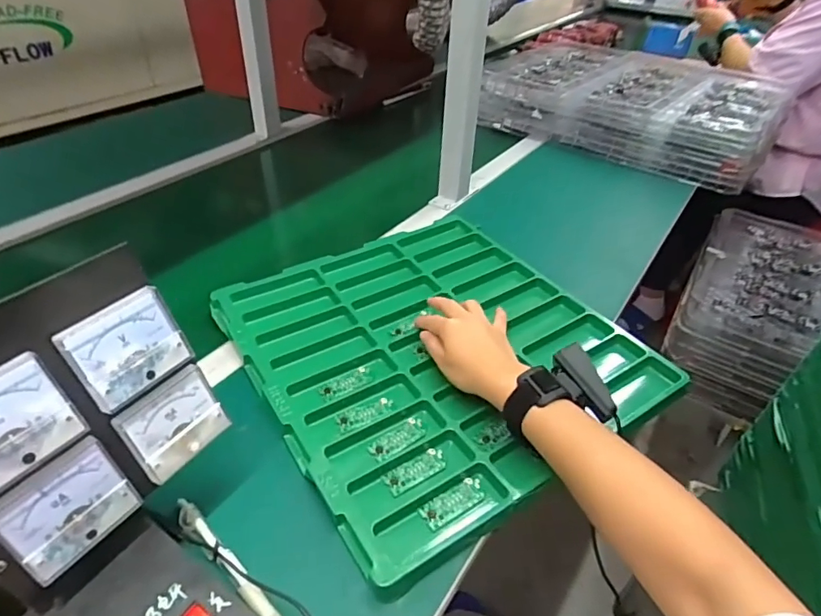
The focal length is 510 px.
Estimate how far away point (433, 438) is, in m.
0.546
